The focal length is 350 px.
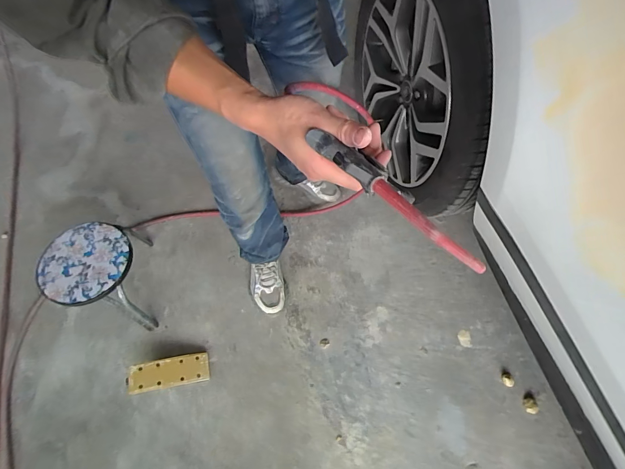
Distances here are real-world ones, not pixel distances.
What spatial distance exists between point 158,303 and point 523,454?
1.067 m

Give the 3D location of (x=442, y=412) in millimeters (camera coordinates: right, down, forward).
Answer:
(342, 469, 925)

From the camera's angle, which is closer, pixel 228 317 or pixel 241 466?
pixel 241 466

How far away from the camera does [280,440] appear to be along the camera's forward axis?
883 mm

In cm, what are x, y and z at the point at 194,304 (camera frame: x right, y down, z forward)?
(-36.0, 21.4, 106.7)

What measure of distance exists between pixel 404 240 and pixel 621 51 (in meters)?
0.823

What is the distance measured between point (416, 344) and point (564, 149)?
0.675m

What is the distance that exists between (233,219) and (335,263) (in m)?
0.432

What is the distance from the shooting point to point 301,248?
3.843 feet

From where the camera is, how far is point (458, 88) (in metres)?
0.741

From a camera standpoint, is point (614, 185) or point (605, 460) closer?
point (614, 185)

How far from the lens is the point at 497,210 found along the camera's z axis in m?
0.668

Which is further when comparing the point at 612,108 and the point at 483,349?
the point at 483,349

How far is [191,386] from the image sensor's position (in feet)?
3.070

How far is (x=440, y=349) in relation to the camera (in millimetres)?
1009

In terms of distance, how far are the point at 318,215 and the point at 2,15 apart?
37.90 inches

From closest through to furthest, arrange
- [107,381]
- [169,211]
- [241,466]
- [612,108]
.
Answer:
[612,108] < [241,466] < [107,381] < [169,211]

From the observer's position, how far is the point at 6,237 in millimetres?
1103

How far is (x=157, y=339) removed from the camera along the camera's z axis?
100.3cm

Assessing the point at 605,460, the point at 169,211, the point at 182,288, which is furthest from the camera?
the point at 169,211

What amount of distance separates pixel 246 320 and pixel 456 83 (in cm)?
81.9

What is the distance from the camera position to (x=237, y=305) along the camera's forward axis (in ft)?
3.506

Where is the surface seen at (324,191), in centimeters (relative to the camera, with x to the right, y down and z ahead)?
(4.1, -15.0, 121.4)
